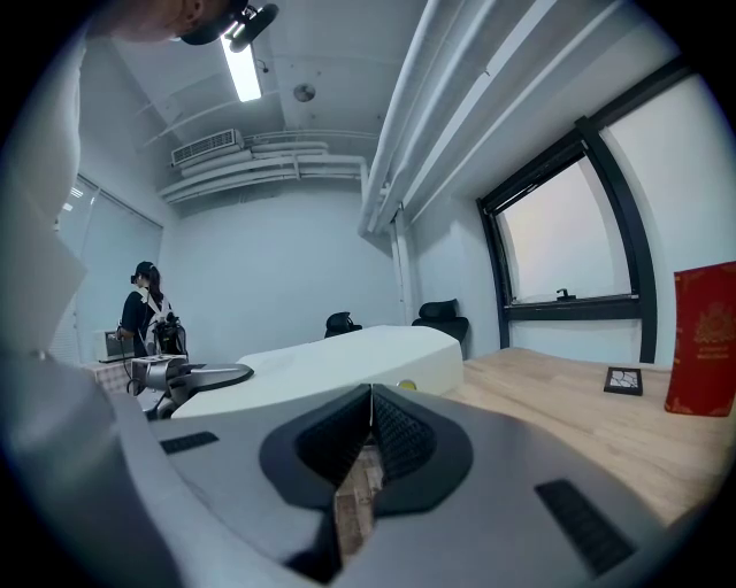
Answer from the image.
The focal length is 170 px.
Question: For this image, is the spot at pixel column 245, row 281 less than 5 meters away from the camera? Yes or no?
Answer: yes

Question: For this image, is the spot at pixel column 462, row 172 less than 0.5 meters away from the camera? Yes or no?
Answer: no

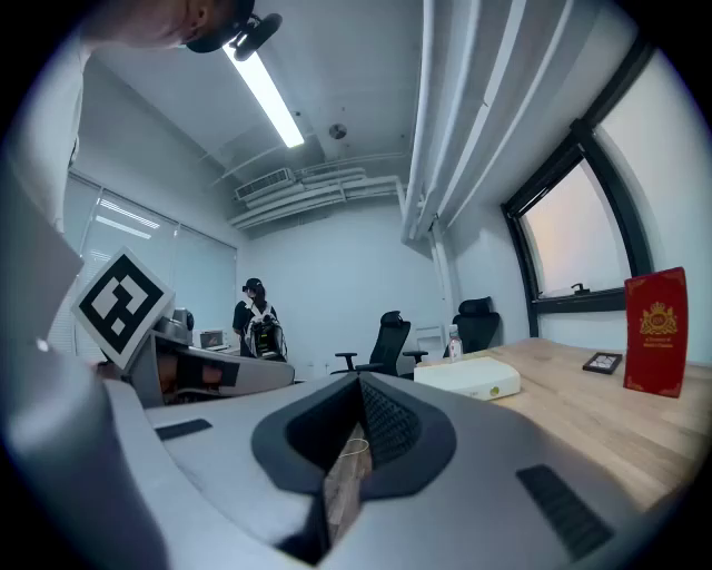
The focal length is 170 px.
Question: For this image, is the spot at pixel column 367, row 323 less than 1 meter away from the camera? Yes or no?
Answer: no

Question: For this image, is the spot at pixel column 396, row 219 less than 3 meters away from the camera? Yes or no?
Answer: yes

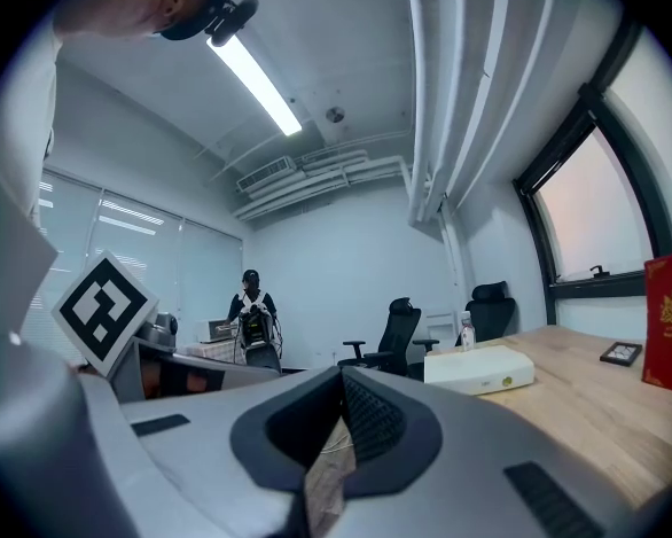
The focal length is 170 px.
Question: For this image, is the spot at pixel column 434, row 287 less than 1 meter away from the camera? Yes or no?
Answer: no

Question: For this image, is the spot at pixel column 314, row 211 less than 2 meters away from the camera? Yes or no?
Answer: no

